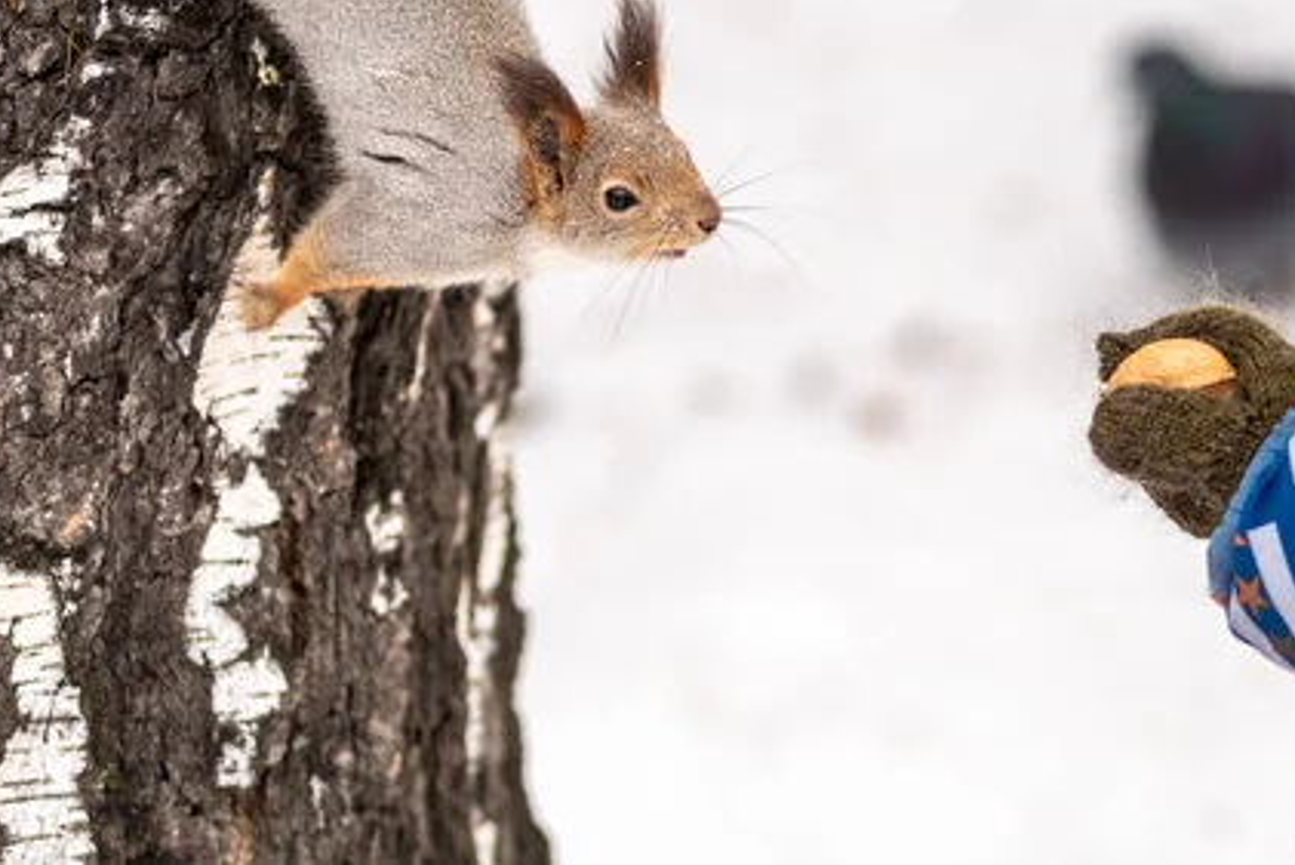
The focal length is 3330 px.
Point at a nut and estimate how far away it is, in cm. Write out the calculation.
Pixel: (1176, 367)
Edge pixels: (1118, 367), (1235, 370)
Size in pixels = sqrt((1235 - 1118)^2 + (370 - 367)^2) = 117 px
True size ≈ 4.6 cm
Depth = focal length * true size / size in pixels = 3330 * 4.6 / 117 = 130.9 cm
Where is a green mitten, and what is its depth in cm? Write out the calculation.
Pixel: (1198, 420)
Edge pixels: (1136, 481), (1275, 330)
Size in pixels = sqrt((1275 - 1136)^2 + (481 - 330)^2) = 205 px
True size ≈ 7.9 cm
Depth = focal length * true size / size in pixels = 3330 * 7.9 / 205 = 128.3 cm
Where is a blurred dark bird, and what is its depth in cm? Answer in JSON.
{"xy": [1235, 173], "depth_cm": 212.0}
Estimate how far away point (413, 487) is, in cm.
146.6
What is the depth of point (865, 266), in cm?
213.1
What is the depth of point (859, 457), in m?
2.06
